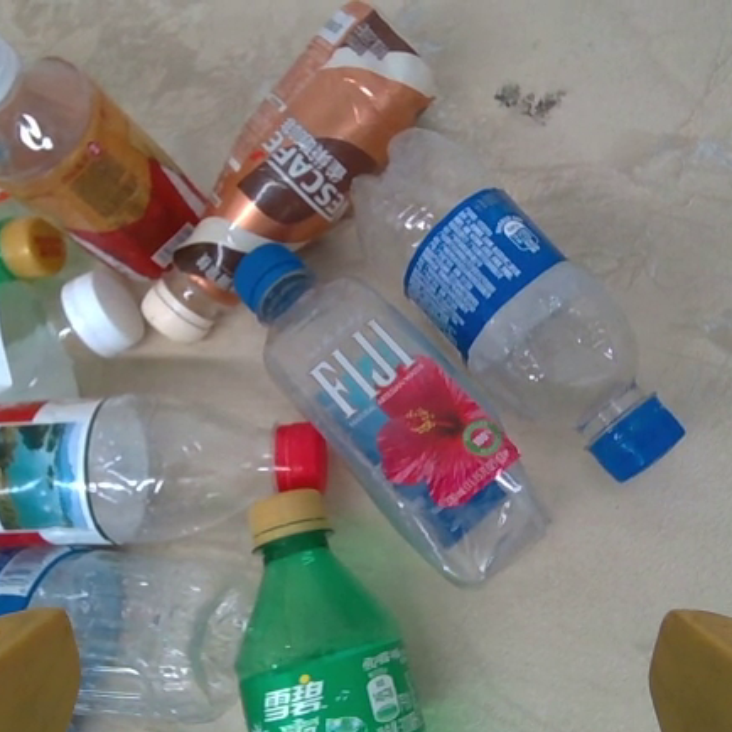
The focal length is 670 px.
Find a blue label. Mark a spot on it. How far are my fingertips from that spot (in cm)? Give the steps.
Where the fingertips would meet: at (363, 640), depth ≈ 9.4 cm
Blue label: at (484, 252), depth ≈ 23.8 cm
Forward = object depth - fingertip depth = 23.8 - 9.4 = 14.4 cm
Right of the fingertips ≈ 4.5 cm
Down from the fingertips ≈ -8.7 cm
Total distance = √(forward² + right² + down²) = √(14.4² + 4.5² + (-8.7)²) = 17.4 cm
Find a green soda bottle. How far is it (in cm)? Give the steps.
Location: (331, 704)
Edge pixels: (240, 676), (400, 642)
Apparent span = √((400 - 240)² + (676 - 642)²) = 164 px
Actual span ≈ 5.7 cm
Depth = focal length · actual span / apparent span = 670 · 5.7 / 164 = 23.3 cm
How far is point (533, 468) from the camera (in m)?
0.27
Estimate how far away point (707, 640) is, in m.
0.08
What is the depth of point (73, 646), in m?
0.10
